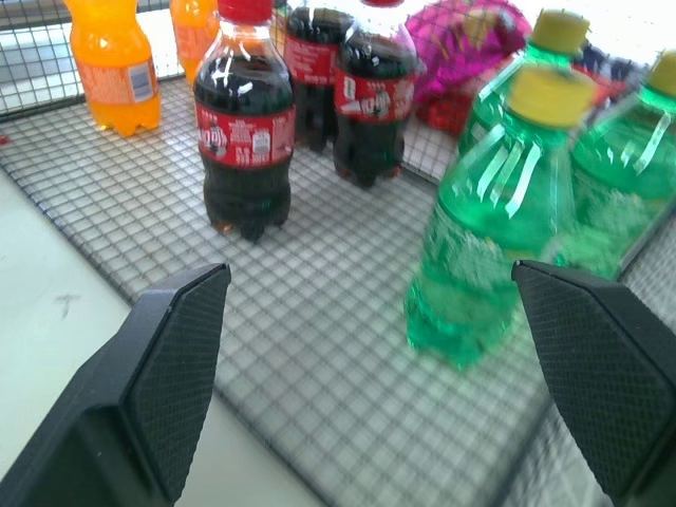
- How long would a straight line from pixel 633,482 to pixel 235,356 be (mm)? A rough figure will do. Digits only.
= 205
- Could you estimate how far pixel 210,58 is from the camera (mm)? A rough figure will do. Digits only.
= 246
- Find the depth of pixel 515,226. [mm] A rough figure will do. Digits only.
= 176
- distance camera pixel 633,482
[mm] A rough figure will do. Digits only.
= 65
